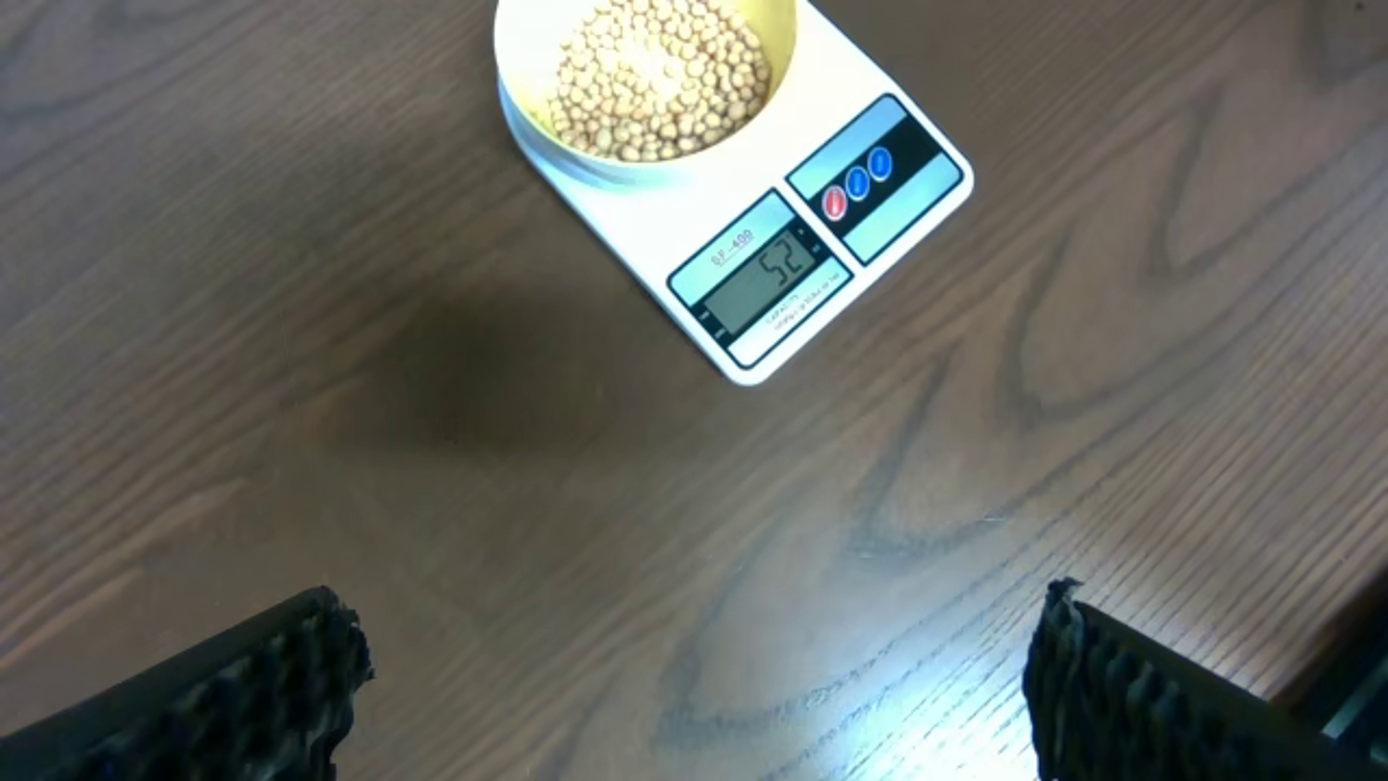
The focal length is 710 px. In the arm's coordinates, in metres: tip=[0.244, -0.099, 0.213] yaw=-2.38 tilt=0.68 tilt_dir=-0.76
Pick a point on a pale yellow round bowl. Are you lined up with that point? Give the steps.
Pale yellow round bowl: pixel (517, 87)
Spot straight below the gripper: (715, 578)
Error right in the image ≈ -0.086 m
Error up in the image ≈ 0.204 m
Image right, in the arm's axes = (cos(yaw), sin(yaw)) = (cos(-2.38), sin(-2.38)) = (-0.724, -0.690)
Image up, in the arm's axes = (-sin(yaw), cos(yaw)) = (0.690, -0.724)
Move = error right × image right + error up × image up = -0.086 × (-0.724, -0.690) + 0.204 × (0.690, -0.724) = (0.203, -0.088) m
Target = tip + move = (0.244, -0.099) + (0.203, -0.088) = (0.447, -0.187) m
Distance to move = √(0.203² + (-0.088)²) = 0.221 m
Lined up (within 0.02 m)? 0.221 ≥ 0.02, so no
